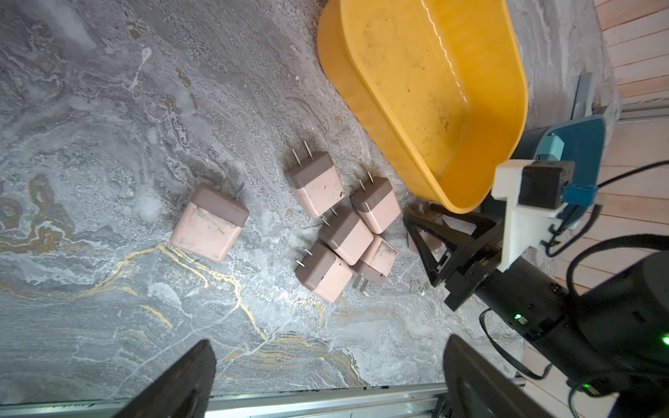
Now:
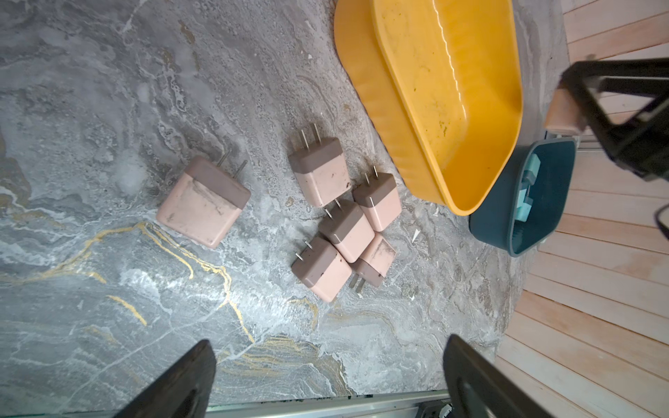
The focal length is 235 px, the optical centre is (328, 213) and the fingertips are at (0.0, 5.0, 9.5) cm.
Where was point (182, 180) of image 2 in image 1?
[188, 207]
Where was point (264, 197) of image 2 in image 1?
[265, 212]
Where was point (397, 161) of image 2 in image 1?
[393, 164]
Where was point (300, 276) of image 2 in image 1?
[302, 281]
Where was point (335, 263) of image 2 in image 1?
[334, 267]
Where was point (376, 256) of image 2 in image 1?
[376, 257]
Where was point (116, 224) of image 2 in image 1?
[141, 247]
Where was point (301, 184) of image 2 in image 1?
[297, 196]
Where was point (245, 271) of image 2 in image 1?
[252, 278]
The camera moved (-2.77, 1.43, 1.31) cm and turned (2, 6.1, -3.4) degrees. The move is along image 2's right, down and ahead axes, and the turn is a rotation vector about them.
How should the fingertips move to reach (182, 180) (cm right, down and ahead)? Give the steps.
Match in image 1: (188, 207)
Lens distortion: small
Without the rotation = (188, 207) rotated by (-2, -6.1, 3.4) degrees = (152, 205)
Parallax in x = 152 - 182 = -30 px
Pixels from centre = 152 - 328 = -176 px
Depth = (focal length · move right - pixels from centre · move ahead) / parallax = (235 · (-2.77) - (-176) · 1.31) / (-30) = (-650.95 - (-230.56)) / (-30) = -420.39 / (-30) = 14.0 cm
Right of the camera = (x - centre x) · depth / focal length = (182 - 328) · 14.0 / 235 = -8.7 cm
Down from the camera = (y - centre y) · depth / focal length = (180 - 213) · 14.0 / 235 = -2.0 cm
From the fingertips = (right, down, depth) - fingertips = (-8.7, -2.0, 14.0) - (0.0, 5.0, 9.5) = (-8.7, -7.0, 4.5) cm
Is that point where the fingertips would close? no
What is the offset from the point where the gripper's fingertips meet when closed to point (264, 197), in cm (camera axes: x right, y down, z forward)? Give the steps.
Match in image 1: (265, 212)
Lens distortion: small
Without the rotation = (265, 212) rotated by (-2, -6.1, 3.4) degrees = (237, 216)
Parallax in x = 237 - 264 = -27 px
Pixels from centre = 237 - 328 = -91 px
Depth = (focal length · move right - pixels from centre · move ahead) / parallax = (235 · (-2.77) - (-91) · 1.31) / (-27) = (-650.95 - (-119.21)) / (-27) = -531.74 / (-27) = 19.7 cm
Right of the camera = (x - centre x) · depth / focal length = (264 - 328) · 19.7 / 235 = -5.4 cm
Down from the camera = (y - centre y) · depth / focal length = (197 - 213) · 19.7 / 235 = -1.3 cm
From the fingertips = (right, down, depth) - fingertips = (-5.4, -1.3, 19.7) - (0.0, 5.0, 9.5) = (-5.4, -6.3, 10.2) cm
Is that point where the fingertips would close? no
